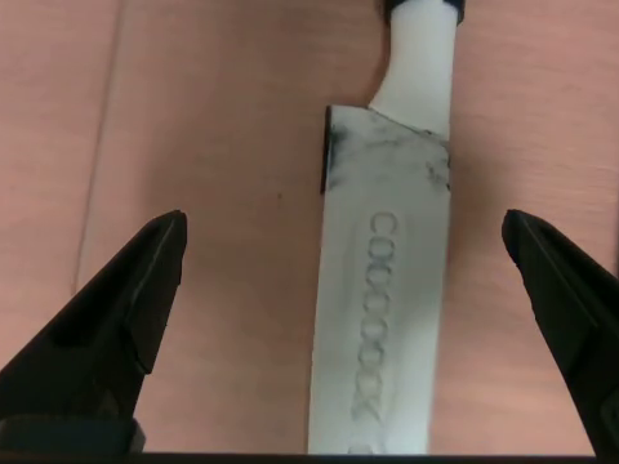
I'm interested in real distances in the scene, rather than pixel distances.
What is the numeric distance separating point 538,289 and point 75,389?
0.106 m

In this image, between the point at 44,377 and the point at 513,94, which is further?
the point at 513,94

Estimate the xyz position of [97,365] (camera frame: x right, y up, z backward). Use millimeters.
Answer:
(-38, -24, -77)

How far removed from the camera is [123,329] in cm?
8.7

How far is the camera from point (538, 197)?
164 mm

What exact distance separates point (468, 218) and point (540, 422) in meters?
0.087

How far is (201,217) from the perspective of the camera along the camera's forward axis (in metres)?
0.157

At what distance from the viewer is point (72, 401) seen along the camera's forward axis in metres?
0.069

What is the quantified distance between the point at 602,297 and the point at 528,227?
0.027 meters

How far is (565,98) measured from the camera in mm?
161

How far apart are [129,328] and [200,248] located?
0.235 feet

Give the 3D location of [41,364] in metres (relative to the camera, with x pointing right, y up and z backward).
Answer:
(-0.046, -0.023, -0.074)

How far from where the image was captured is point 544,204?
16.5 centimetres

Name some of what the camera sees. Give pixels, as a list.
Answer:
- blade (386, 322)

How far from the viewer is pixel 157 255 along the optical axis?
0.337ft

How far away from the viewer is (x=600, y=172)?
0.537 feet
